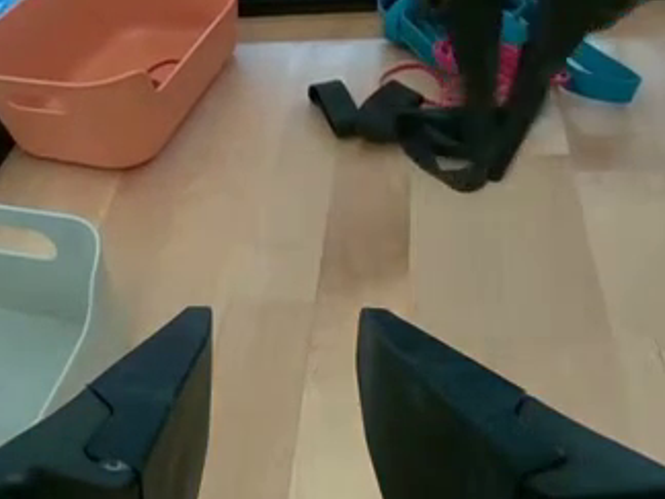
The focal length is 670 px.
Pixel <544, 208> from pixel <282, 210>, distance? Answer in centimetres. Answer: As the crow flies, pixel <544, 208> to pixel <282, 210> is 14.6 cm.
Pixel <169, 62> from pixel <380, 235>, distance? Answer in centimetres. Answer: As the crow flies, pixel <169, 62> to pixel <380, 235> is 25.5 cm.
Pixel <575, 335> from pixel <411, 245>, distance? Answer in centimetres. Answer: As the crow flies, pixel <575, 335> to pixel <411, 245> is 9.2 cm.
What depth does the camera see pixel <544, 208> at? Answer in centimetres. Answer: From where the picture was taken, pixel <544, 208> is about 38.6 cm away.
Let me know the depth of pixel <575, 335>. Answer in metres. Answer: The depth of pixel <575, 335> is 0.330 m.
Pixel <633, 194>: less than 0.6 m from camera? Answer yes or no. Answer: Yes
